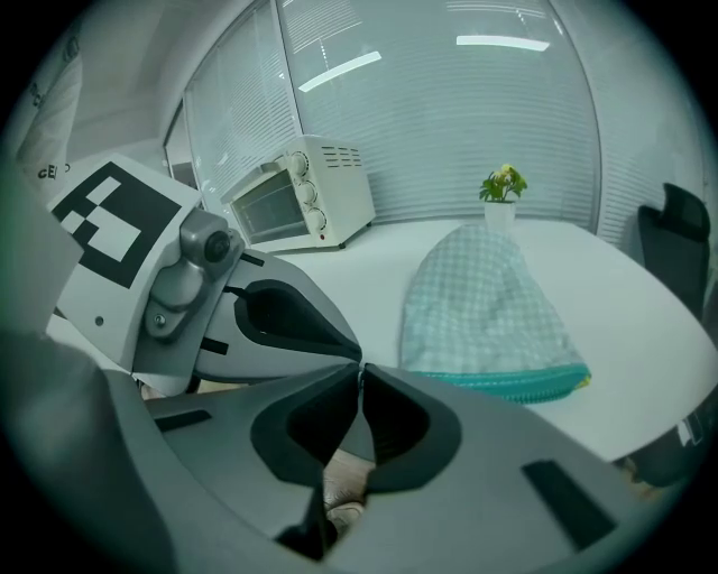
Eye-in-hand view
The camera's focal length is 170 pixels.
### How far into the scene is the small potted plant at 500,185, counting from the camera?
284 mm

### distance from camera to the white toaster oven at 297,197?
340 mm

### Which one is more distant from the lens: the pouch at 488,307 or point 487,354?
The pouch at 488,307

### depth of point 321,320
117 mm

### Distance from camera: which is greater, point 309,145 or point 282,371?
Point 309,145

